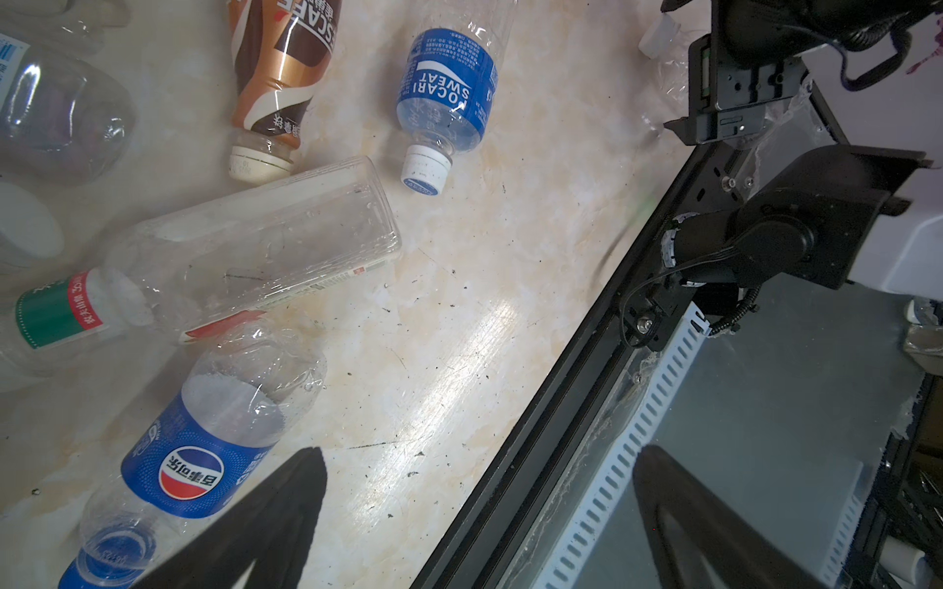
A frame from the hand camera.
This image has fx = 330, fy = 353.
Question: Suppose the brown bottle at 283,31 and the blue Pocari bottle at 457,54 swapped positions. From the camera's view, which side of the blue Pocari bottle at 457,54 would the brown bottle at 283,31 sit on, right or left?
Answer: right

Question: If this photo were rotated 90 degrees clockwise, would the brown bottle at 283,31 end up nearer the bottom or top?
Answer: top

